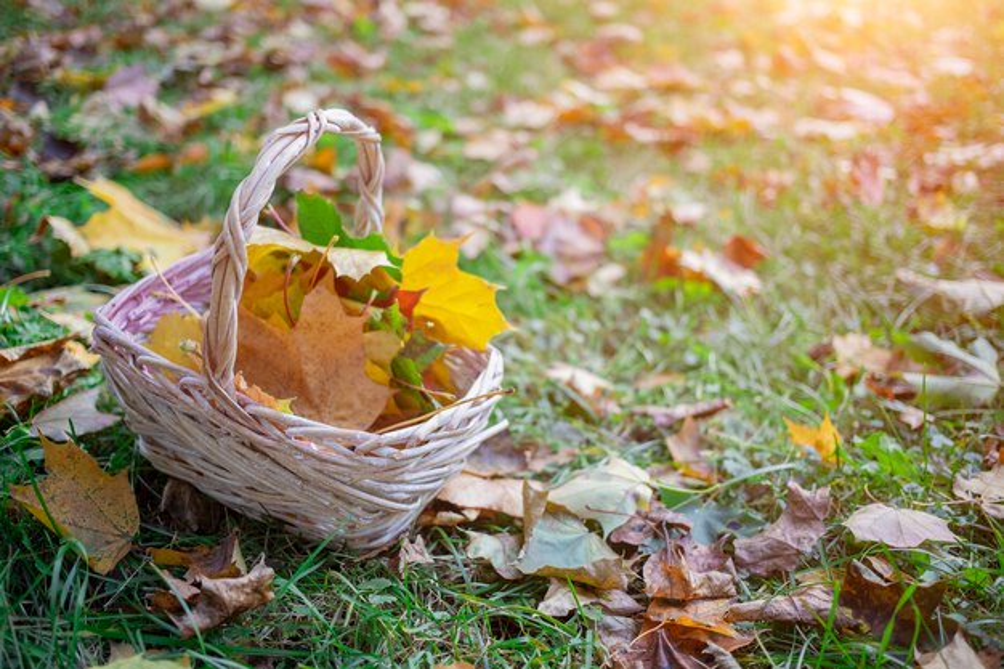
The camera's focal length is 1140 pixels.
Operator: Range to the wicker basket at pixel x=265, y=437? (in millimetres)
Robot: 731 millimetres
Operator: Range to point x=931, y=405? (in millimetres)
Robot: 988 millimetres
Operator: Range to the twig at pixel x=443, y=409? (in millimetres)
Robot: 781 millimetres
Operator: Range to the pile of fallen leaf at pixel x=347, y=323? (in millimetres)
Robot: 821 millimetres
Operator: Range to the brown dry leaf at pixel x=313, y=361? (in millimetres)
Robot: 825 millimetres
Operator: Range to the yellow maple leaf at pixel x=138, y=227? (in millimetres)
Robot: 1138 millimetres
